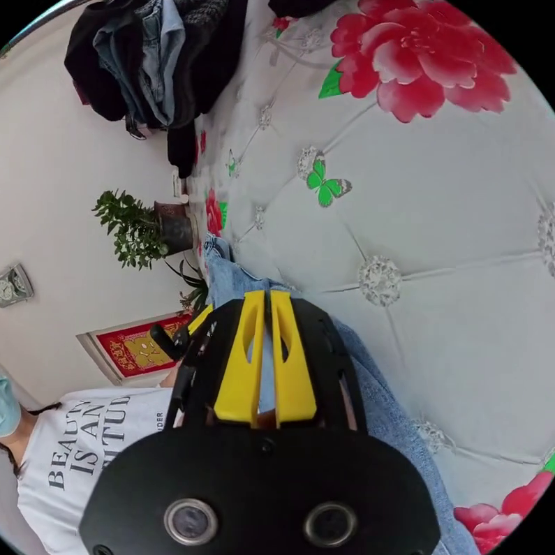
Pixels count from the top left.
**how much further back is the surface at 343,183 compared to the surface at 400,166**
about 4.5 cm

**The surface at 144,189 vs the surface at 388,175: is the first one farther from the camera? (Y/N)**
Y

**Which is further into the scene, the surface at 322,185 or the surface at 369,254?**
the surface at 322,185

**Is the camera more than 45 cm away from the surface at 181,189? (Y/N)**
Y

